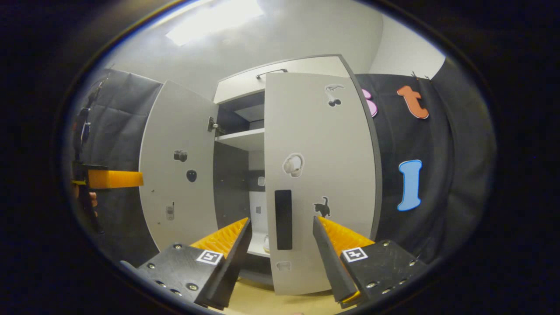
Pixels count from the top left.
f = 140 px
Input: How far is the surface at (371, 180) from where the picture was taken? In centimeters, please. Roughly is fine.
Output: 26 cm.
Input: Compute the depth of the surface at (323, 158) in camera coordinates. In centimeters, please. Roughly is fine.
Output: 27 cm.
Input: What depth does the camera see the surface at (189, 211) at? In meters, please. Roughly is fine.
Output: 0.34 m.
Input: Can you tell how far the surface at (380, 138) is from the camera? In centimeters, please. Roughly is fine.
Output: 58 cm.
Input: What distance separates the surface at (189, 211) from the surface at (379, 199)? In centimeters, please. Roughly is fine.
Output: 52 cm.
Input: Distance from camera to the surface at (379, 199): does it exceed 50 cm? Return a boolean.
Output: False
